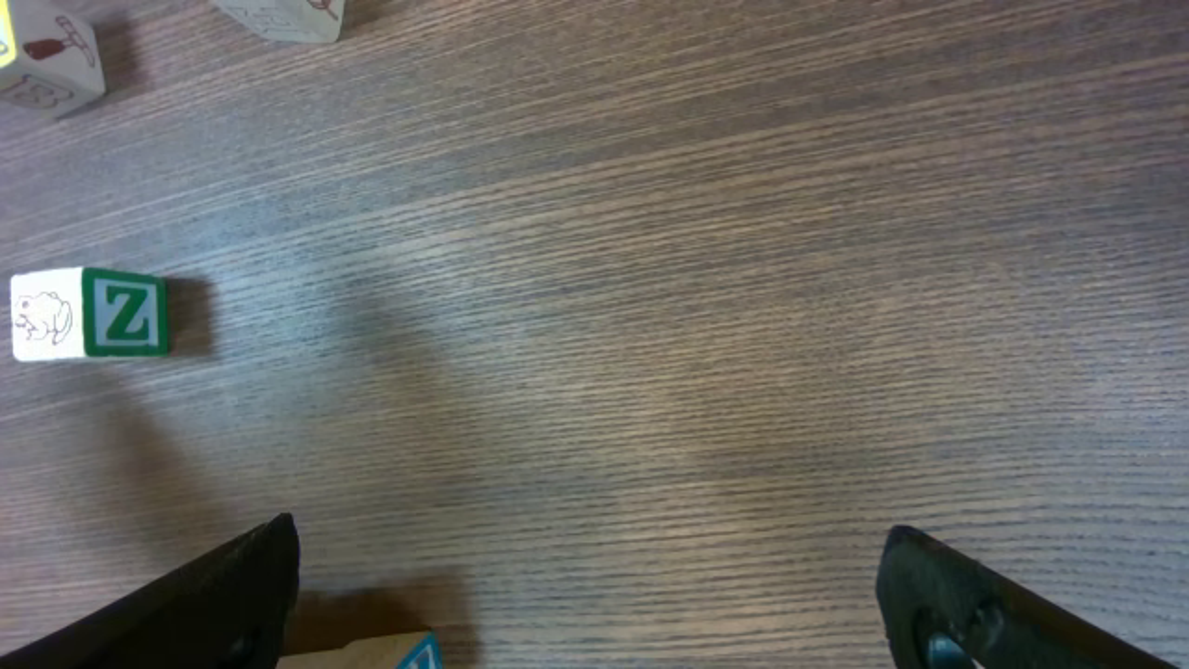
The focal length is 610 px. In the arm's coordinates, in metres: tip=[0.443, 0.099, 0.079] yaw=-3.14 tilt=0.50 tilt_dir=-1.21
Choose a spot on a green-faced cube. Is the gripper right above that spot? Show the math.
Green-faced cube: at (88, 313)
Going straight down, the gripper lands at: (646, 460)
Error right in the image ≈ -0.179 m
Error up in the image ≈ 0.044 m
Image right, in the arm's axes = (cos(yaw), sin(yaw)) = (cos(-3.14), sin(-3.14)) = (-1.000, -0.002)
Image up, in the arm's axes = (-sin(yaw), cos(yaw)) = (0.002, -1.000)
Move = error right × image right + error up × image up = -0.179 × (-1.000, -0.002) + 0.044 × (0.002, -1.000) = (0.179, -0.044) m
Target = tip + move = (0.443, 0.099) + (0.179, -0.044) = (0.622, 0.055) m
Length of the move = √(0.179² + (-0.044)²) = 0.184 m
Lined up (within 0.02 m)? 0.184 ≥ 0.02, so no
